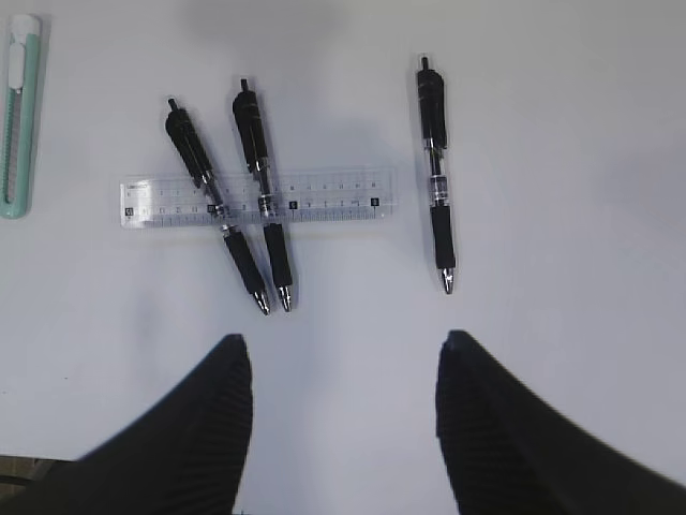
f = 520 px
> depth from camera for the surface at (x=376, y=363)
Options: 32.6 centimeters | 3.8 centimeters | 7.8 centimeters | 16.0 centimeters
32.6 centimeters
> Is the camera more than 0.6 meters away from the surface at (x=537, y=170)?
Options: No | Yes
No
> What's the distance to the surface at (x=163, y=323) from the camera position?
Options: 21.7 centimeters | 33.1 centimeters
33.1 centimeters
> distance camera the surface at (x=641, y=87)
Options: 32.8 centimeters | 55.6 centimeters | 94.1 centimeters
32.8 centimeters
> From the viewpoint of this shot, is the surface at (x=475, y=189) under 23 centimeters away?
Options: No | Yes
No
